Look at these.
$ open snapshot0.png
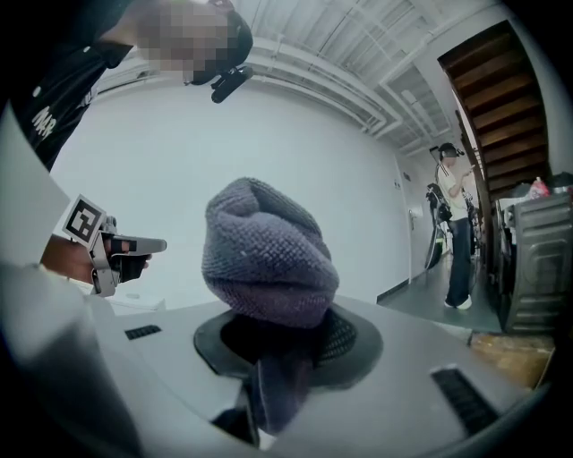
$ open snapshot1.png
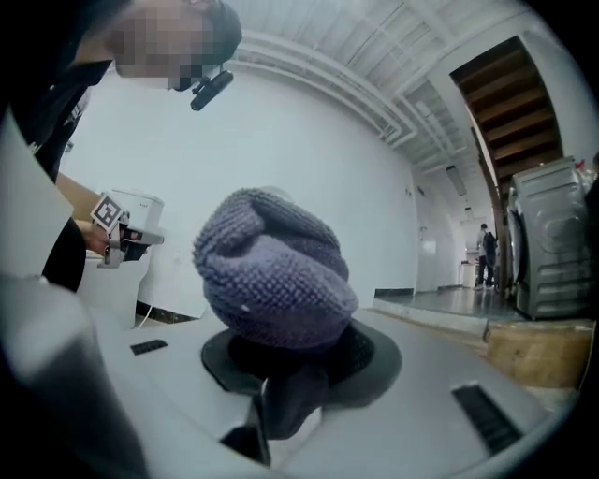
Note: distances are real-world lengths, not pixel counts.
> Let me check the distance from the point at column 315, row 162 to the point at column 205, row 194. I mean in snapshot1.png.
Approximately 0.96 m
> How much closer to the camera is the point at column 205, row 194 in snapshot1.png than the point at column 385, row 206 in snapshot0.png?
0.66 m
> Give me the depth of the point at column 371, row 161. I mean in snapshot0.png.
Approximately 1.49 m
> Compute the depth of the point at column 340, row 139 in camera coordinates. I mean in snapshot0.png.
Approximately 1.33 m
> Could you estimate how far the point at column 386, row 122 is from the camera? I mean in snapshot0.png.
Approximately 1.30 m
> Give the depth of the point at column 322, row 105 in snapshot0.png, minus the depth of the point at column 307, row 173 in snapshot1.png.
0.18 m
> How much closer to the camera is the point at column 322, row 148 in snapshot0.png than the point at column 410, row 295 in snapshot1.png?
0.29 m
